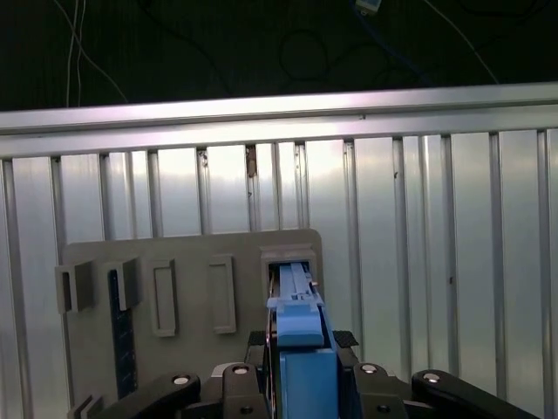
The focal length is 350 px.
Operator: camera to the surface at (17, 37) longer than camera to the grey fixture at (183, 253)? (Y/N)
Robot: Y
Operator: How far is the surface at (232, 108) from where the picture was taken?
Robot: 27.7cm
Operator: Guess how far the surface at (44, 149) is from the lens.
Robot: 27.9cm
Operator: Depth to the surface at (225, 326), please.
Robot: 26.8cm
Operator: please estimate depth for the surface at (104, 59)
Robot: 110.0cm
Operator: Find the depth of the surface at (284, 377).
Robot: 12.3cm
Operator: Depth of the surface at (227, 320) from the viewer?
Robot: 26.8cm
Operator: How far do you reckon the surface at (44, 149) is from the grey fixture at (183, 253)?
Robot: 14.3cm
